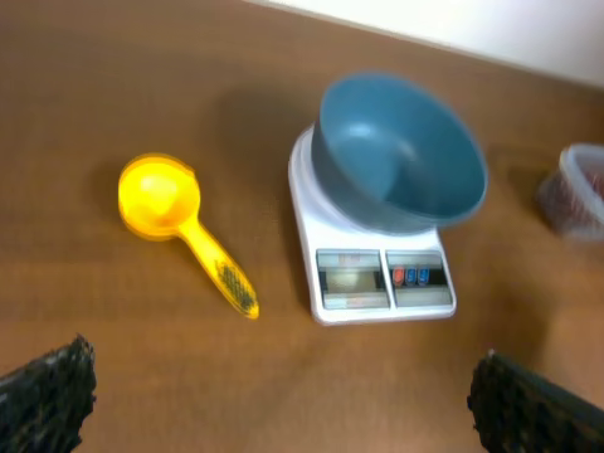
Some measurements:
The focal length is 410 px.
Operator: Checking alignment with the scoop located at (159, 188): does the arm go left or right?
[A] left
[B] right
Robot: [A] left
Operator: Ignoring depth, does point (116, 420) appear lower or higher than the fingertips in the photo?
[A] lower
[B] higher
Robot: [A] lower
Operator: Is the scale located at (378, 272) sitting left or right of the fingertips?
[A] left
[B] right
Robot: [B] right
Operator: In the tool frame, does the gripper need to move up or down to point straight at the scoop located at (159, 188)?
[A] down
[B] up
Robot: [A] down
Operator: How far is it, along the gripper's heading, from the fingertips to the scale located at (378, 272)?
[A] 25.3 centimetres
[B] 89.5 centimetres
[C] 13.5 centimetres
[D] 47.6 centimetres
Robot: [A] 25.3 centimetres
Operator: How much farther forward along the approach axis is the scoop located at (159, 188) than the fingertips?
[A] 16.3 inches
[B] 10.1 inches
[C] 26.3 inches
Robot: [B] 10.1 inches
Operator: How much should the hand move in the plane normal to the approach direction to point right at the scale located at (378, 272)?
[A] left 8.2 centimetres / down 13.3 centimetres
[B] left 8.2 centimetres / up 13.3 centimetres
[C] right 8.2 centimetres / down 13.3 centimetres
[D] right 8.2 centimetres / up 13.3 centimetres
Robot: [C] right 8.2 centimetres / down 13.3 centimetres
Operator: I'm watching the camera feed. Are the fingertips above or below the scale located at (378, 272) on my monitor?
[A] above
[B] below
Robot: [B] below
